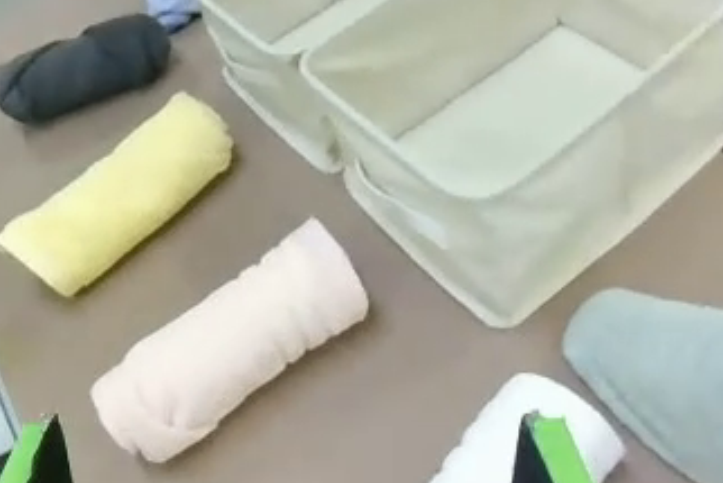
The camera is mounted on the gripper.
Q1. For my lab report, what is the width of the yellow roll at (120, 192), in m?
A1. 0.08 m

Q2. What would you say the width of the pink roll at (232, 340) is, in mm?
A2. 77 mm

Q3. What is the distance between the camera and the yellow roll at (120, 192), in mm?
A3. 712 mm

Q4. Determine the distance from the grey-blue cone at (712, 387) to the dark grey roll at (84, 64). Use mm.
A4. 709 mm

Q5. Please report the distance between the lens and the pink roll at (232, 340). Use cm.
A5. 56 cm

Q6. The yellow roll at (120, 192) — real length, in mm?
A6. 218 mm

